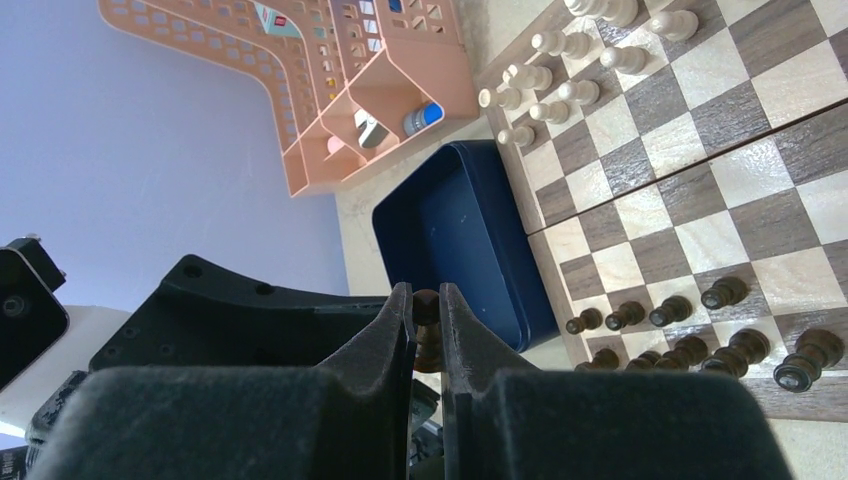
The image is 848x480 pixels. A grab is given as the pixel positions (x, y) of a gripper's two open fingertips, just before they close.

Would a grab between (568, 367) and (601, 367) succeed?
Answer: No

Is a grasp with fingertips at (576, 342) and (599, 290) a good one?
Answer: Yes

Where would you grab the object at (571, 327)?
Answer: [[588, 293], [589, 343]]

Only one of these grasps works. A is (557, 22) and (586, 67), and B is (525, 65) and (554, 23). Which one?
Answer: A

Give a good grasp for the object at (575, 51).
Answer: [[556, 26], [584, 66]]

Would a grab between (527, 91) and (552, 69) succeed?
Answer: Yes

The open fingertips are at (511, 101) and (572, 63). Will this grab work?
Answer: No

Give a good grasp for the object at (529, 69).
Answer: [[525, 59], [551, 96]]

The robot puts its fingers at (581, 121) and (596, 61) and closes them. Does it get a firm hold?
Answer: Yes

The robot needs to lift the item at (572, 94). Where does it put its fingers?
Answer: [[569, 110], [604, 75]]

